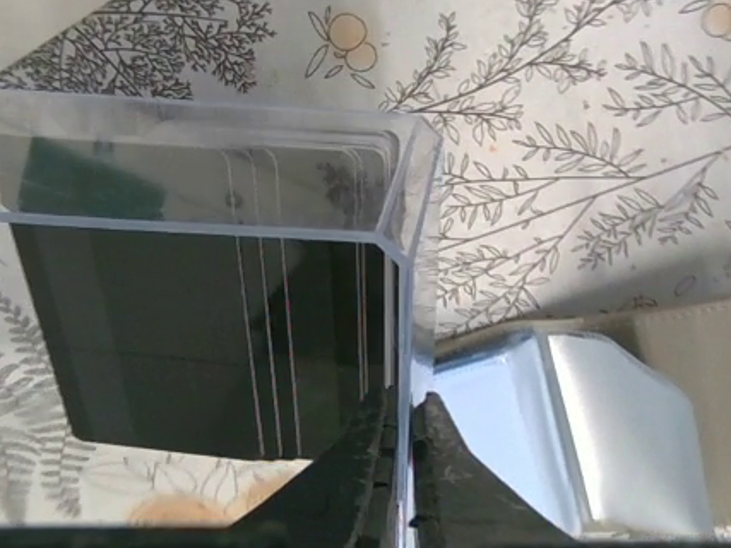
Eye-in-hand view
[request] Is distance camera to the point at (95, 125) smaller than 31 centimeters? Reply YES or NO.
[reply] YES
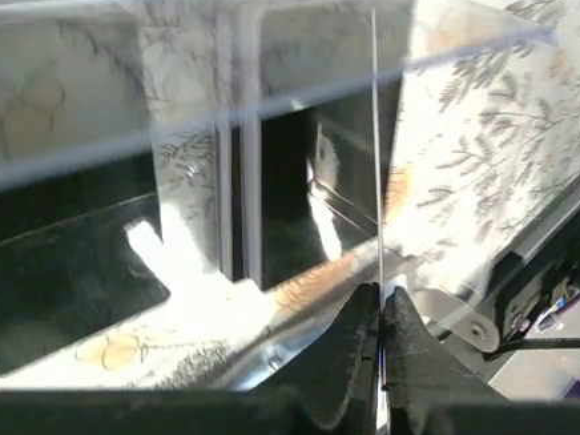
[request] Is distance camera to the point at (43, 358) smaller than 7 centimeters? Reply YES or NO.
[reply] NO
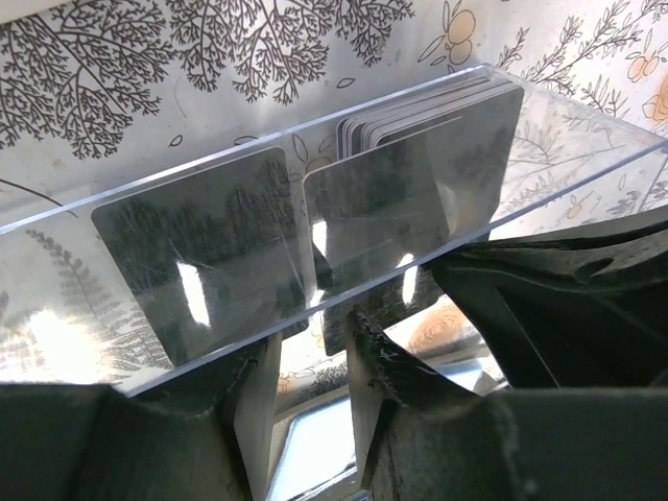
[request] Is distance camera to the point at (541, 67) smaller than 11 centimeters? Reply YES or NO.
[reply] NO
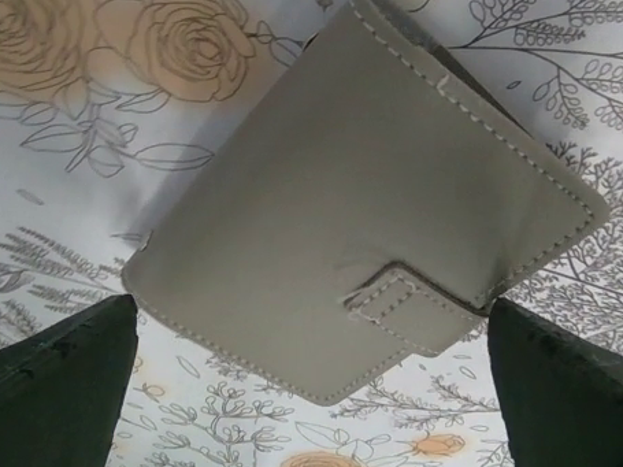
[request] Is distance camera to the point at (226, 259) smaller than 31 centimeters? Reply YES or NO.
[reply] YES
